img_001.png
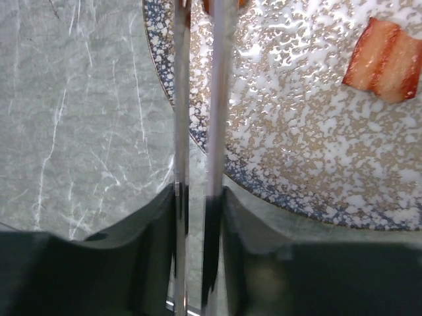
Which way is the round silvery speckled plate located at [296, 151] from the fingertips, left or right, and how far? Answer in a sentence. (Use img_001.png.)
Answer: The side offset from the fingertips to the round silvery speckled plate located at [296, 151] works out to 62 mm right.
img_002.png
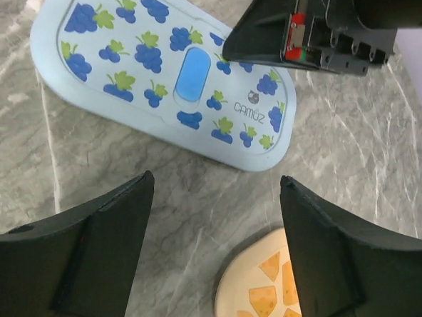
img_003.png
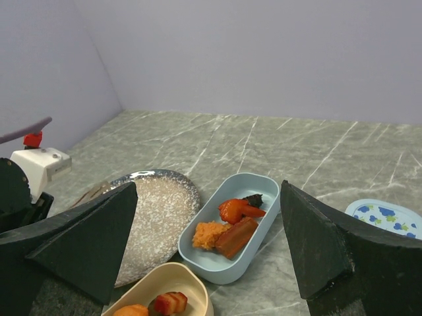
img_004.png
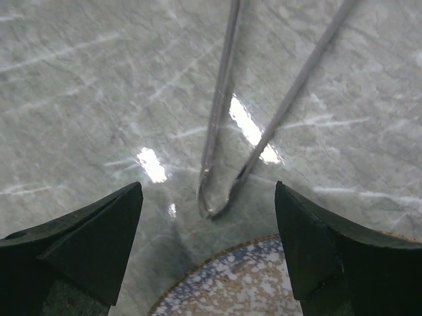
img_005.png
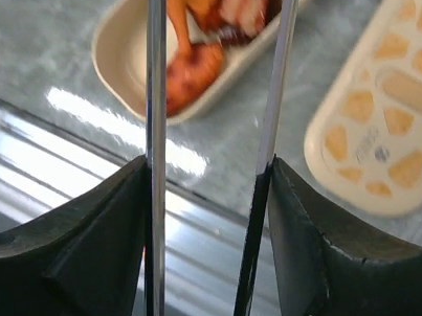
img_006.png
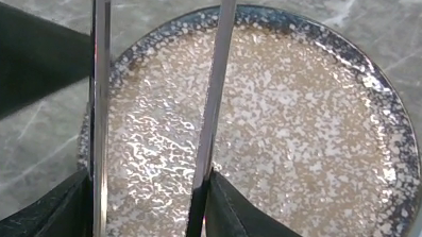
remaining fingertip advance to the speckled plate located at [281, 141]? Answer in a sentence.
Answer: The fingertips would come level with the speckled plate located at [281, 141] after a forward move of 138 mm.
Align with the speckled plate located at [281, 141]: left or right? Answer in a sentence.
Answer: The lateral correction needed for the speckled plate located at [281, 141] is to the right.
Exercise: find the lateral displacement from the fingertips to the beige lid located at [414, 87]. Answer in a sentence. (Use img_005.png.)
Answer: I need to move sideways to line up with the beige lid located at [414, 87], and the move is 147 mm right.
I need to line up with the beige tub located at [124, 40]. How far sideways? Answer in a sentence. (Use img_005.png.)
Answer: With respect to the gripper tips, the lateral displacement of the beige tub located at [124, 40] is 78 mm left.
